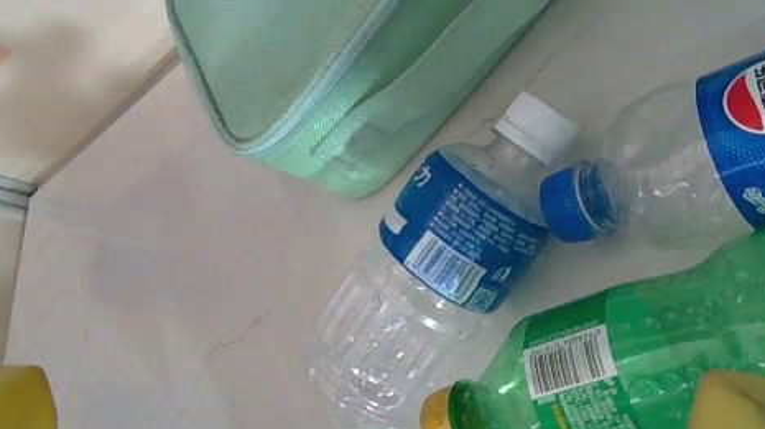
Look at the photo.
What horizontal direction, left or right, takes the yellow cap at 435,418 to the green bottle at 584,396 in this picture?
right
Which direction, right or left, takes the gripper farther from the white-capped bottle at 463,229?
left
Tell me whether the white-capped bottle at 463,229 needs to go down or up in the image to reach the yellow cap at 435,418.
down
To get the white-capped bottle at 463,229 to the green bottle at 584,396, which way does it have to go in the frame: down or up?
down
